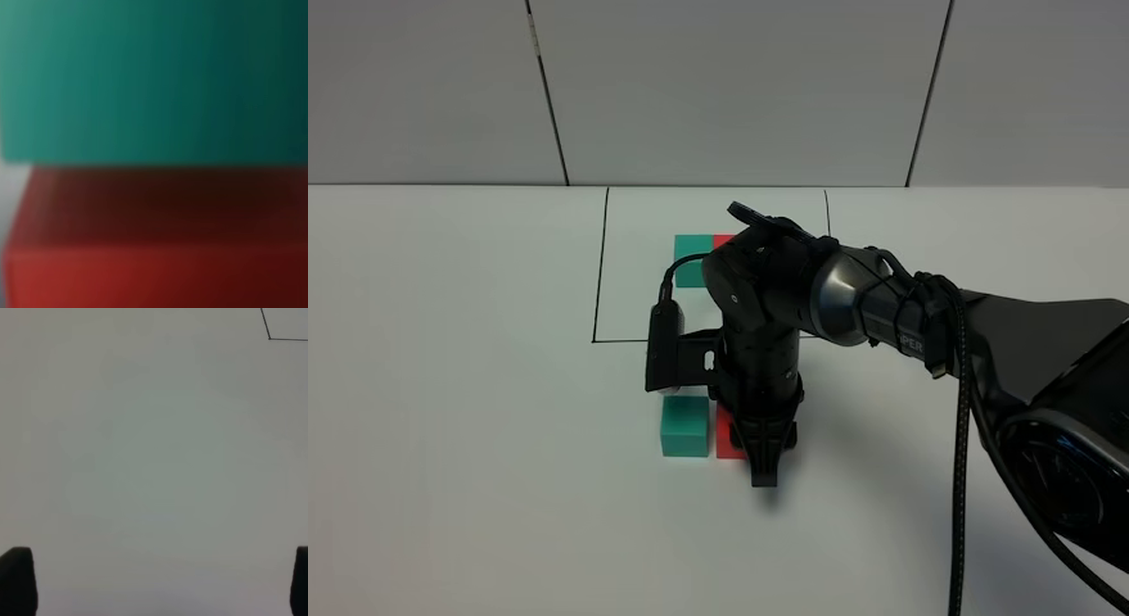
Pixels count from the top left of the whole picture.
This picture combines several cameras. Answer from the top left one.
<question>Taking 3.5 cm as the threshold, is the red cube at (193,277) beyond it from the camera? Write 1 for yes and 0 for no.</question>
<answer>1</answer>
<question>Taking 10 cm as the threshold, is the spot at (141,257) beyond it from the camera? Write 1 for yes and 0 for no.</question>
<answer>0</answer>
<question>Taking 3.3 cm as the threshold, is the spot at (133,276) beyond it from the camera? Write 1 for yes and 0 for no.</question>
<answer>1</answer>
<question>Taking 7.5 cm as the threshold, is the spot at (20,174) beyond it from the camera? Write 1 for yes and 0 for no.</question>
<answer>1</answer>
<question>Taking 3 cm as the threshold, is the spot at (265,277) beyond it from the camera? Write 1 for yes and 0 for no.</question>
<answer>1</answer>
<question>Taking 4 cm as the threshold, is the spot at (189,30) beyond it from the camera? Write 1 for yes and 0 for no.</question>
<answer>1</answer>
